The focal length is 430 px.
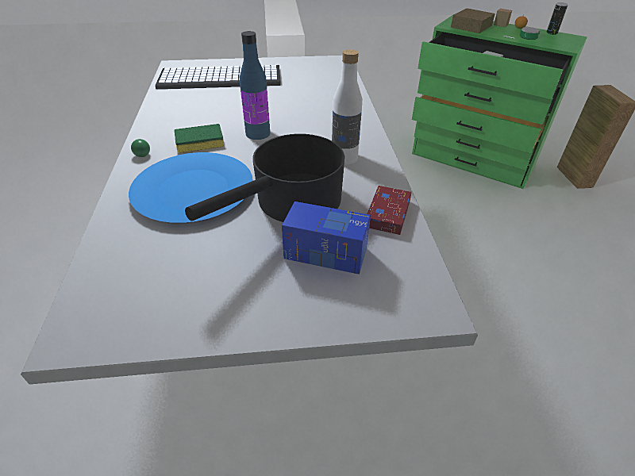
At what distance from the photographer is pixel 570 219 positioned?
2.226 meters

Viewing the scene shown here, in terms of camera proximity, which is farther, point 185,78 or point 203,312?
point 185,78

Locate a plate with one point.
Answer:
(186, 185)

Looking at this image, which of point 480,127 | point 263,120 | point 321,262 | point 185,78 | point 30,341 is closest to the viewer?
point 321,262

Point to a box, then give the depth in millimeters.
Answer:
[389,209], 793 millimeters

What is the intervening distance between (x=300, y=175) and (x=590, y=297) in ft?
5.147

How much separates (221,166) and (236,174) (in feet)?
0.166

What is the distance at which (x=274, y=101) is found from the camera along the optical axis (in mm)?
1186

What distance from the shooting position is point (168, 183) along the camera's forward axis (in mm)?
884

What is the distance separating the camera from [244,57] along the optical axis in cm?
91.8

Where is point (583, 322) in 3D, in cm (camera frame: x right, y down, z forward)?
(107.3, 34.2, 173.9)

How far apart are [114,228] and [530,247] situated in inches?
74.61

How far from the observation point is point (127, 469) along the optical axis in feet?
4.316

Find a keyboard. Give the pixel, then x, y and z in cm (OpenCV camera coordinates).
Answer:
(209,77), at (-31.6, -47.2, 126.3)

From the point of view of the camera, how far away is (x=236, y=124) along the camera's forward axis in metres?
1.086

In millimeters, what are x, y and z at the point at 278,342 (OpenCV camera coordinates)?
(-55, 147, 607)

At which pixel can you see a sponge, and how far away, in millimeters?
[198,138], 979 millimeters

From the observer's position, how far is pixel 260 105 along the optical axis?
97.5cm

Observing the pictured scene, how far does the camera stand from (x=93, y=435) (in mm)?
1391

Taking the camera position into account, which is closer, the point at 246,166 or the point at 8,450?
the point at 246,166

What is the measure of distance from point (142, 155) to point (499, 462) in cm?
135.4
